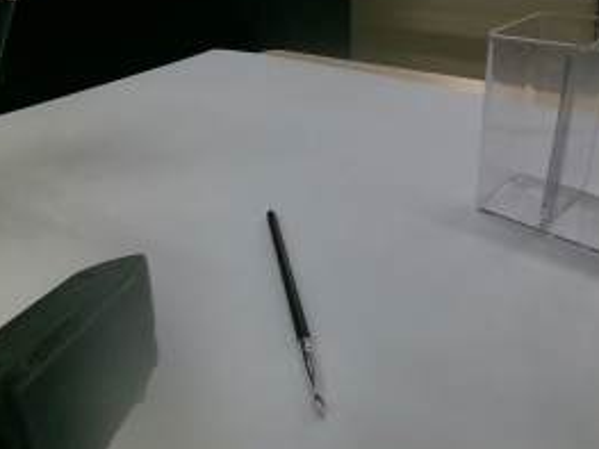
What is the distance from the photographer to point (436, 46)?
1.583 metres

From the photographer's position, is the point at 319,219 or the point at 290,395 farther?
the point at 319,219

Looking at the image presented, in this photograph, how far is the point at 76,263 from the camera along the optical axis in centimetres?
29.0

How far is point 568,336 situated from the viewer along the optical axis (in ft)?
0.645

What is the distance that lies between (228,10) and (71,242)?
90.4 centimetres

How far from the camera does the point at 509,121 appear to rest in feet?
0.806

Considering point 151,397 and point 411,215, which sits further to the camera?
point 411,215

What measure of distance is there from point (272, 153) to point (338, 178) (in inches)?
2.81

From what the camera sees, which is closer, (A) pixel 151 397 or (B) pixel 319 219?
(A) pixel 151 397

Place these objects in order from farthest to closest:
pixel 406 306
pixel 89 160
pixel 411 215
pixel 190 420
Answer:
pixel 89 160 → pixel 411 215 → pixel 406 306 → pixel 190 420

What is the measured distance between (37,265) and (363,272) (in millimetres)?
184

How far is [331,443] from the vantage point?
17.2cm

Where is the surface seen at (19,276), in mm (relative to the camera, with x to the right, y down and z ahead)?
(-153, 29, 285)

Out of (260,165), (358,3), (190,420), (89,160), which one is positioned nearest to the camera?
(190,420)

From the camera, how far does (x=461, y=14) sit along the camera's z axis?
4.865ft

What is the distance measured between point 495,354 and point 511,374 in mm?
12

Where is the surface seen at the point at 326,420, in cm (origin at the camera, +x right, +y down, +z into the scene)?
(1.0, 7.2, 18.0)

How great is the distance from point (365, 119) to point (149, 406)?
0.986 ft

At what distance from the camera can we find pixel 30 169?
1.345 ft

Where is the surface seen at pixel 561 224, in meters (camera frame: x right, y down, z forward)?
(0.137, 0.000, 0.246)

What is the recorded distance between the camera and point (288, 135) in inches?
16.24

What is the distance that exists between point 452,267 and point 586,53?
0.114 metres

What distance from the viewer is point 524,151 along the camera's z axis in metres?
0.245
